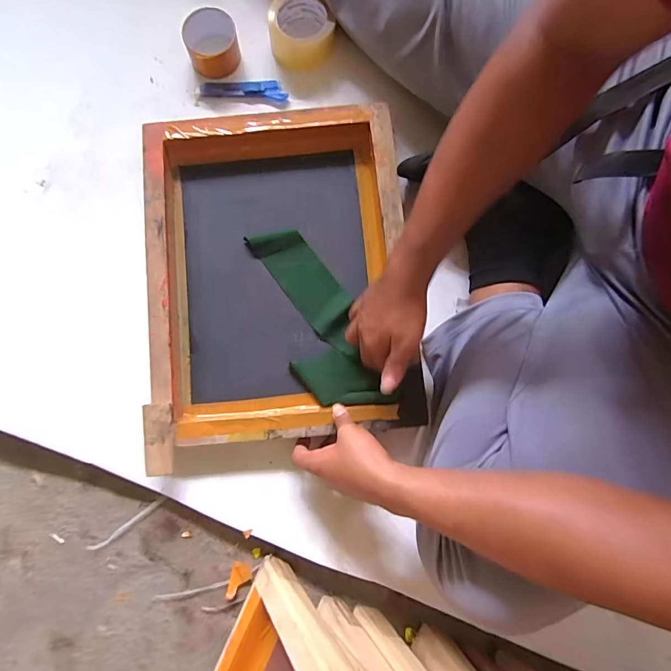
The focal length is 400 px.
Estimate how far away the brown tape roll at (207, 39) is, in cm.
62.3
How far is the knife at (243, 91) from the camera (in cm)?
63.0
